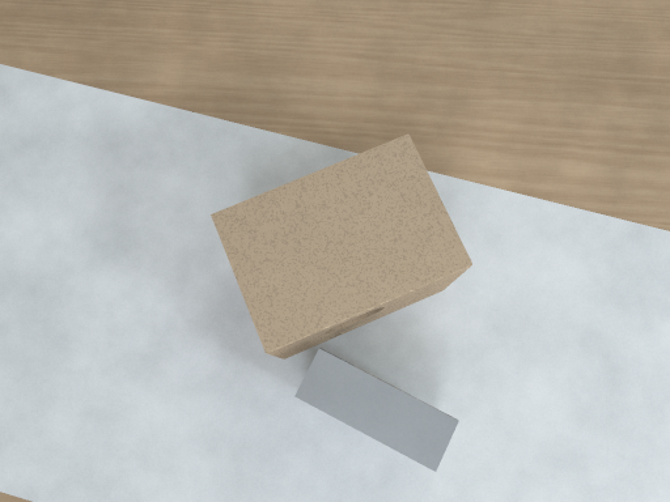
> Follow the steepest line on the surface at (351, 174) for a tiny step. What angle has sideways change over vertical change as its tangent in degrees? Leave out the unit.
90
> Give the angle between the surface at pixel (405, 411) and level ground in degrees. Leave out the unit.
0
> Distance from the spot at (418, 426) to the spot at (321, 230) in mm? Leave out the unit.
110
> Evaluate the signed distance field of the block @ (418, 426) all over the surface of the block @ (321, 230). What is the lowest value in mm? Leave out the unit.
6
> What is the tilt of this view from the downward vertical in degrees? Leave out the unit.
12
